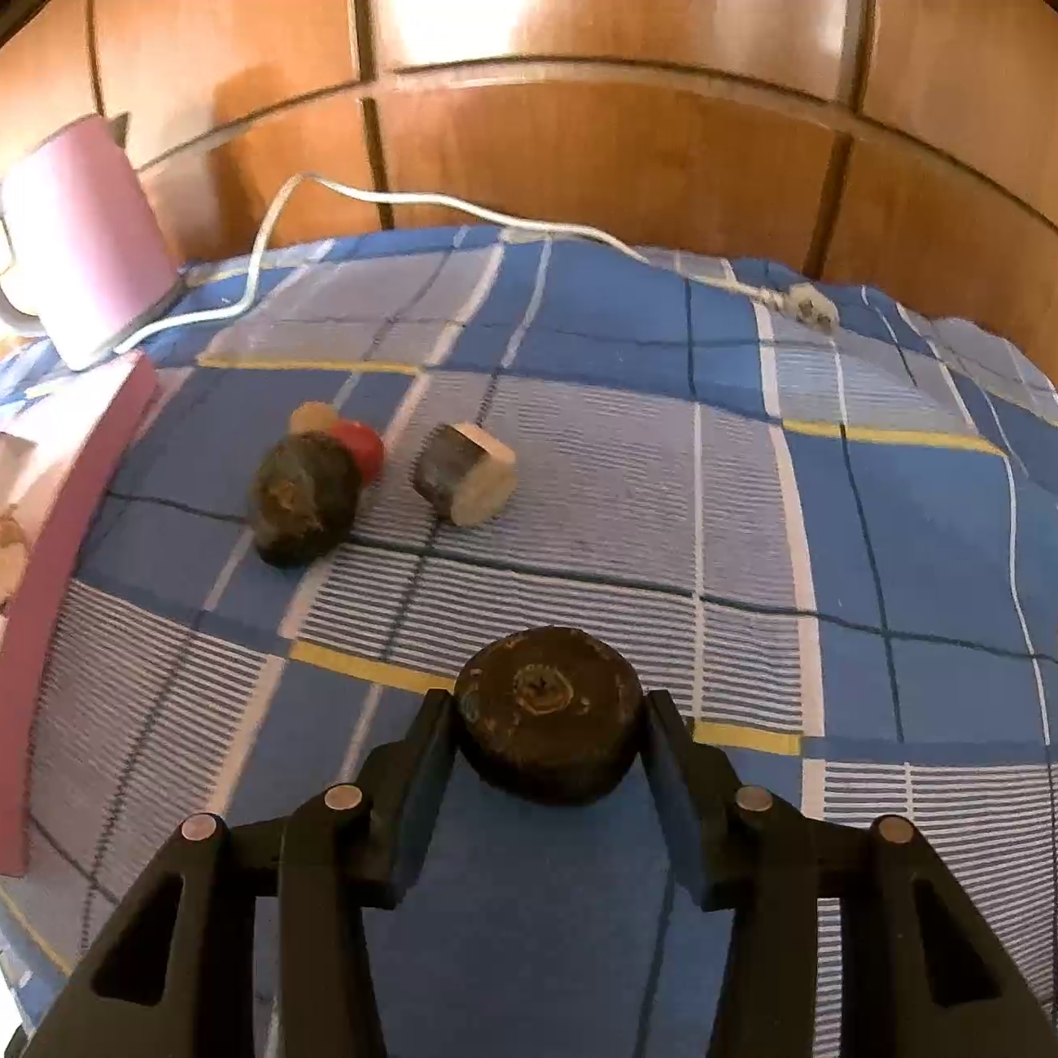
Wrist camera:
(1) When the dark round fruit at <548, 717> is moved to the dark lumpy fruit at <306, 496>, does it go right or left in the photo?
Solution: Left.
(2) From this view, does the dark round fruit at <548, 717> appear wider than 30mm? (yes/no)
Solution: Yes.
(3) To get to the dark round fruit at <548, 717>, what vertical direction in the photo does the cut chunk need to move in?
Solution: Down.
